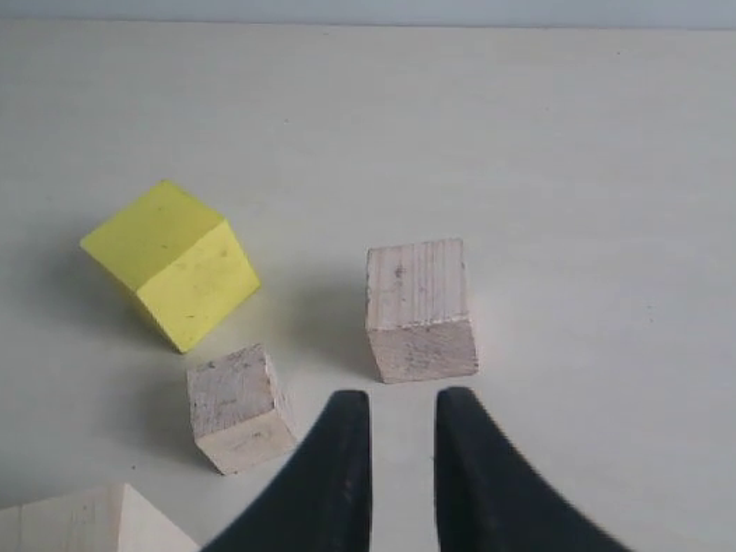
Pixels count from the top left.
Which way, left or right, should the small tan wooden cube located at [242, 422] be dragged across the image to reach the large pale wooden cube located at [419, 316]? right
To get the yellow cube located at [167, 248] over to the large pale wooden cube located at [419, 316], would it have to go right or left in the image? right
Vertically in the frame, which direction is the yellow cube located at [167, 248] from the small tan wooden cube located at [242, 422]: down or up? up
